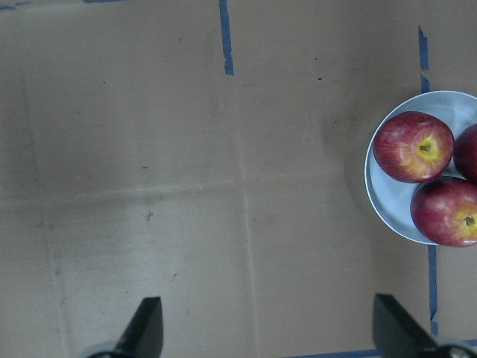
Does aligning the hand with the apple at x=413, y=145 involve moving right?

yes

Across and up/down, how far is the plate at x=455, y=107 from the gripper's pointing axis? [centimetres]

Move the gripper 24.3 cm right and 11.7 cm up.

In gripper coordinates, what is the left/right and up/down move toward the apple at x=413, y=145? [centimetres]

It's 16.5 cm right and 7.3 cm up.

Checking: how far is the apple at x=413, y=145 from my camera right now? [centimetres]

Close to 35.8 cm.

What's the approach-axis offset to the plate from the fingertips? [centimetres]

Estimated 26.8 cm.

